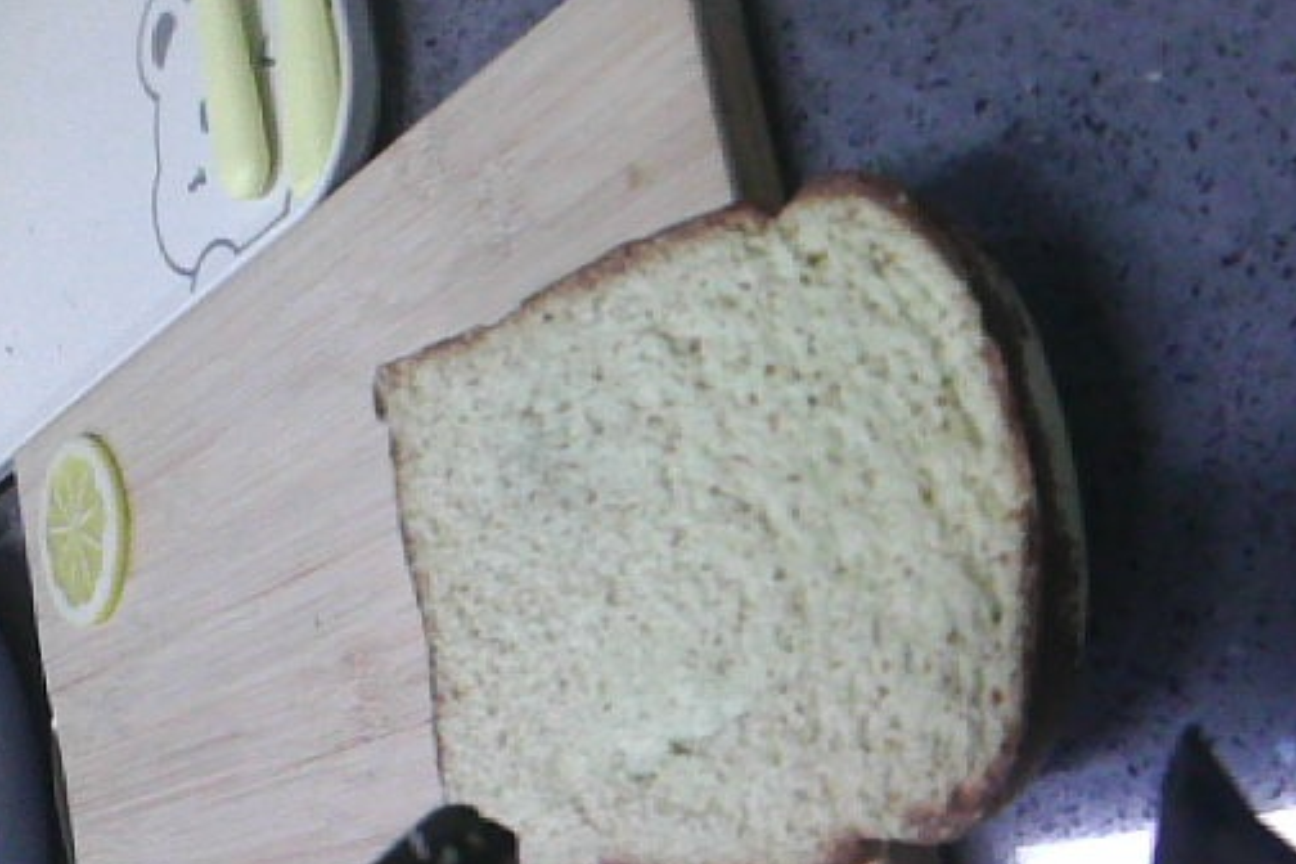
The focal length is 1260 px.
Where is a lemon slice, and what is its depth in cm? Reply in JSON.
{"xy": [86, 533], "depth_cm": 39.1}
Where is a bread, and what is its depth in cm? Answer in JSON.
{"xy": [718, 546], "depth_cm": 20.8}
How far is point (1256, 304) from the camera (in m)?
0.187
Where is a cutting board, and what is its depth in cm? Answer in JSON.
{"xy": [271, 729], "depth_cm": 33.3}
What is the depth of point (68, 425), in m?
0.406
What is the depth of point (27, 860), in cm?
44.3
